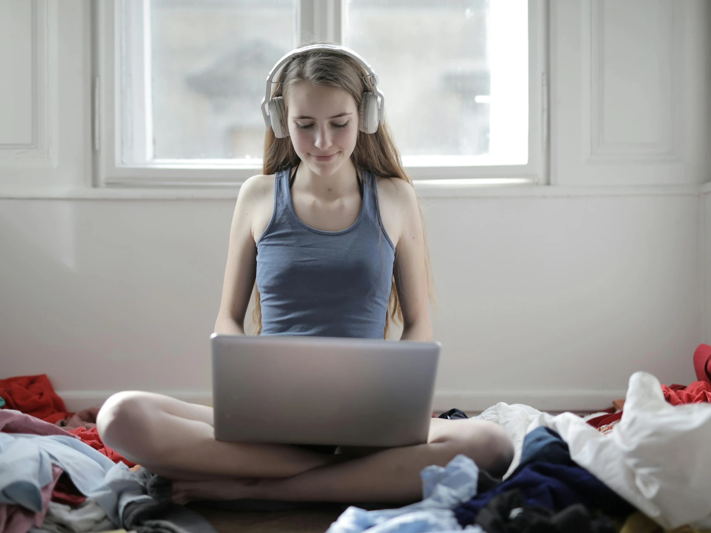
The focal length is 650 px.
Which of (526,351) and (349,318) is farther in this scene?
(526,351)

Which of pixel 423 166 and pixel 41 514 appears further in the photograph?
pixel 423 166

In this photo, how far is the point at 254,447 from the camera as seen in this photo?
113cm

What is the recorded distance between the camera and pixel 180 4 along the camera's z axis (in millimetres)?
2316

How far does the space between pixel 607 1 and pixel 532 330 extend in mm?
1142

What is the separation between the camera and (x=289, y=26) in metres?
2.32

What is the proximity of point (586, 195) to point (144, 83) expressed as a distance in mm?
1608

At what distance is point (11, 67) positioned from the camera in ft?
7.12

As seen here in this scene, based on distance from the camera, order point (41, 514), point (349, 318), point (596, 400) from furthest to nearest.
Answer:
point (596, 400), point (349, 318), point (41, 514)

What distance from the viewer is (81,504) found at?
43.3 inches

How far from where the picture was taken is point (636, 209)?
2192 mm

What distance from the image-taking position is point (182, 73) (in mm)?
2347

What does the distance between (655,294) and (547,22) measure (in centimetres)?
100

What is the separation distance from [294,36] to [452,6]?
1.90 ft

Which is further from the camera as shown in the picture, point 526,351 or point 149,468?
point 526,351

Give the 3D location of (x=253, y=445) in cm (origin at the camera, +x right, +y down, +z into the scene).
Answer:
(-18, 31, 113)

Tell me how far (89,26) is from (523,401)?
6.36ft

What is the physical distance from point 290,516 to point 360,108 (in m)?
0.88

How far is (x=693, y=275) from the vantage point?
2.20 m

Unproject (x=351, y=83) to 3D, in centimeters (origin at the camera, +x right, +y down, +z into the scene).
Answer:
(-1, -40, 142)

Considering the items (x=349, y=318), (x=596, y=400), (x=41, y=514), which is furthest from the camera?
(x=596, y=400)

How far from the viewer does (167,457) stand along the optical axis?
1.10 metres

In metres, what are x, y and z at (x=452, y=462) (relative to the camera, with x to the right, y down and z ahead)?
(0.16, 0.32, 1.06)
